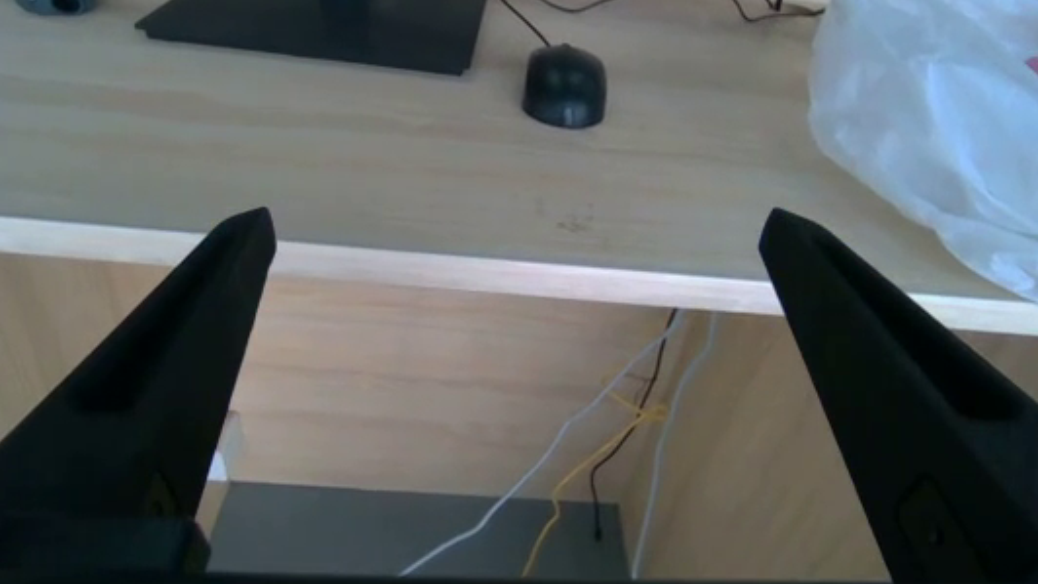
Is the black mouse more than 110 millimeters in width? Nope.
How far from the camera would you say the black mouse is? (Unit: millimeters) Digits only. 391
